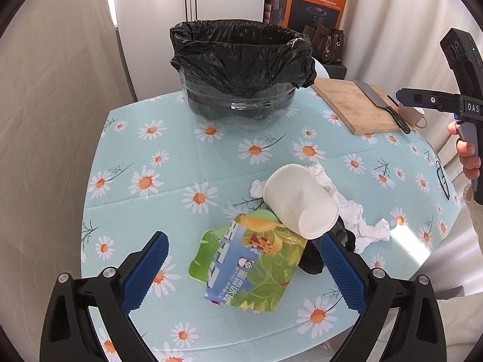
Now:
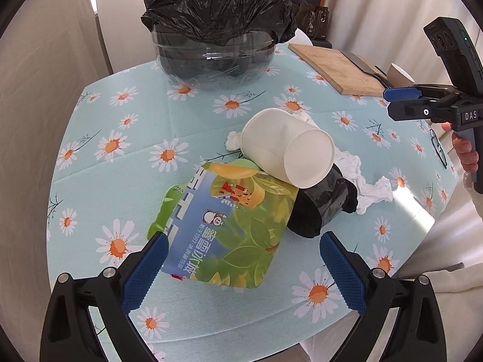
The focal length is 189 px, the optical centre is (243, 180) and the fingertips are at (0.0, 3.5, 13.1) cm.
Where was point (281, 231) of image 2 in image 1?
[293, 271]
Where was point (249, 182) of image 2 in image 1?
[271, 234]
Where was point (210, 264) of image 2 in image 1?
[241, 295]
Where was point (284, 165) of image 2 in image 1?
[298, 224]
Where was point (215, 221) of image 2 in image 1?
[246, 265]
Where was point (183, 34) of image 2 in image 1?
[212, 86]
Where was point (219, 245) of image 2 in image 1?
[249, 282]
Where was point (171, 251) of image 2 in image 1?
[214, 286]
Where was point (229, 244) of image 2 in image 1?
[256, 281]
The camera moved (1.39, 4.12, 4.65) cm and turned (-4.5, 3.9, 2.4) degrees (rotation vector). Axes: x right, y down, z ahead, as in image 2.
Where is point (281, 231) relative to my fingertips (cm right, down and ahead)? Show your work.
Same point in image 1: (293, 271)
Lens distortion: too large to triangulate
Depth ≈ 14.4 cm
Right of the camera ≈ 3.0 cm
Down from the camera ≈ 4.1 cm
From the fingertips = (right, down, depth) - fingertips = (3.0, 4.1, 14.4) - (0.0, 3.5, 13.1) = (3.0, 0.6, 1.3) cm
Would the fingertips close on that exact spot? maybe
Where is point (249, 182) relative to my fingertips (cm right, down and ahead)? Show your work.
Same point in image 1: (271, 234)
Lens distortion: too large to triangulate
Depth ≈ 15.8 cm
Right of the camera = (x - centre x) × depth / focal length = (249 - 243) × 15.8 / 189 = 0.5 cm
Down from the camera = (y - centre y) × depth / focal length = (182 - 180) × 15.8 / 189 = 0.2 cm
From the fingertips = (right, down, depth) - fingertips = (0.5, 0.2, 15.8) - (0.0, 3.5, 13.1) = (0.5, -3.3, 2.7) cm
Would the fingertips close on that exact spot? no
